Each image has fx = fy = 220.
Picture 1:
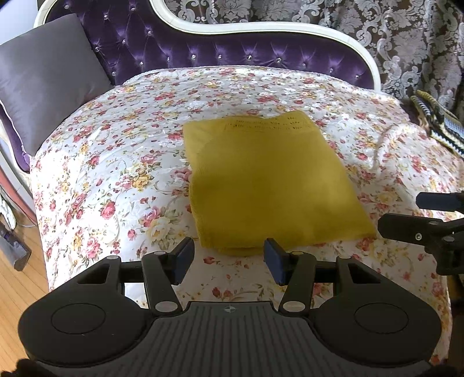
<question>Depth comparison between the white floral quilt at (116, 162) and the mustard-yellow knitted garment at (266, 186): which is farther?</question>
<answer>the white floral quilt</answer>
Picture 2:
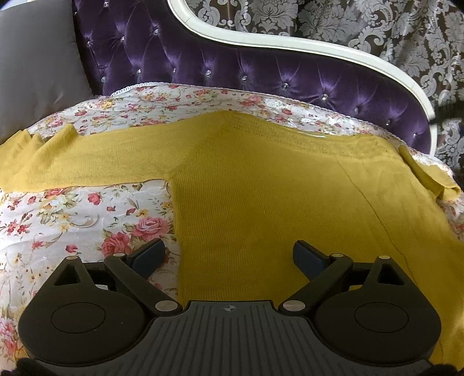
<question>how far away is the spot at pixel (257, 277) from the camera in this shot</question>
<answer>12.7 centimeters</answer>
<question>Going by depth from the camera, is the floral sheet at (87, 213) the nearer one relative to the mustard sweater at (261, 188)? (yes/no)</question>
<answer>yes</answer>
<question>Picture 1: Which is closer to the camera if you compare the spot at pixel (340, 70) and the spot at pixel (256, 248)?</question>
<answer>the spot at pixel (256, 248)</answer>
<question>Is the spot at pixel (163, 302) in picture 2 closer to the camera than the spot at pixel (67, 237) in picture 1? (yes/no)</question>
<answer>yes</answer>
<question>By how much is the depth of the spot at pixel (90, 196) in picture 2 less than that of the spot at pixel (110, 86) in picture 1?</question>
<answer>40.3 centimeters</answer>
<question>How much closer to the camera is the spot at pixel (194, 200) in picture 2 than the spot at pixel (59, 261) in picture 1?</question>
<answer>3.7 centimeters</answer>
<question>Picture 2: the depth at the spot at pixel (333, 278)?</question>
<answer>7.4 centimeters</answer>
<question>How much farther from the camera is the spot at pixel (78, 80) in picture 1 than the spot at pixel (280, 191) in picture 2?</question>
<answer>24.5 centimeters</answer>
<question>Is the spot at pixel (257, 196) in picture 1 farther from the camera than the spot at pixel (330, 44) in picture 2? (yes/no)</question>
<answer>no</answer>
